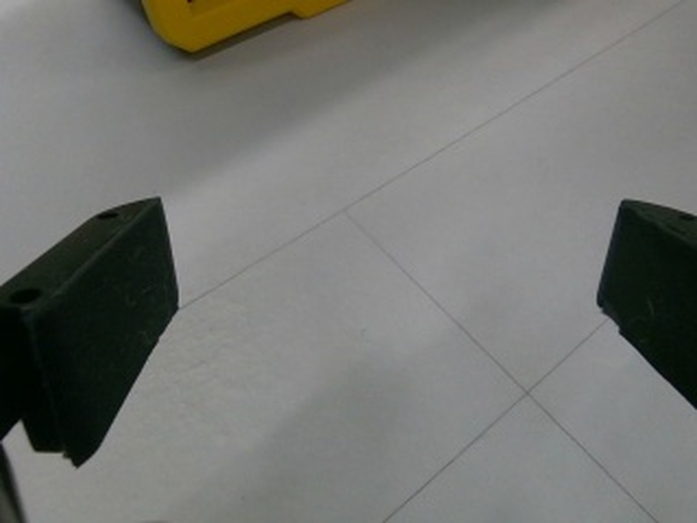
Can you tell how far the spot at (462, 497) is from the camera?
A. 69 mm B. 229 mm C. 125 mm D. 416 mm
-> C.
Can you tell how far the spot at (194, 269) is from the camera?
A. 41 mm B. 173 mm C. 84 mm
-> B.
Can you tell how far the spot at (454, 297) is from the camera?
A. 56 mm B. 161 mm C. 95 mm
-> B.
Can you tell how far the spot at (543, 101) is from the camera?
A. 52 mm B. 215 mm C. 26 mm D. 106 mm
-> B.
Can you tell how far the spot at (190, 25) is from the camera?
A. 399 mm B. 226 mm
-> B.
